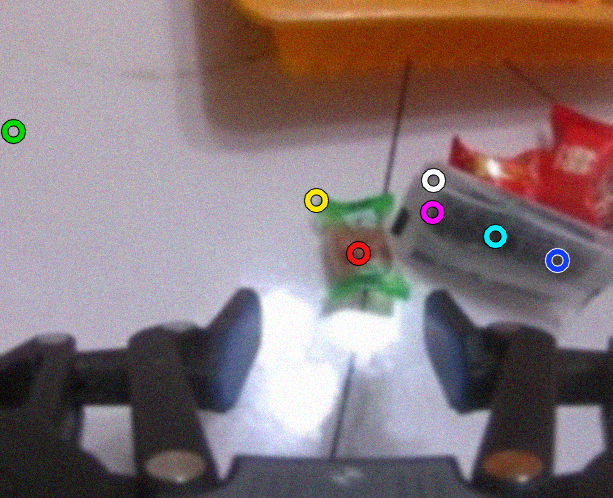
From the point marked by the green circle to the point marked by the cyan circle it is 8 in.
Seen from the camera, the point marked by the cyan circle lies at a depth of 8 in.
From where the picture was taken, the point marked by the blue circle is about 8 in away.
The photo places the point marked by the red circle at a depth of 9 in.
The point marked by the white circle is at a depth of 8 in.
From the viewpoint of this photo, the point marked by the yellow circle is 10 in away.
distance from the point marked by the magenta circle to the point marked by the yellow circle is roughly 2 in
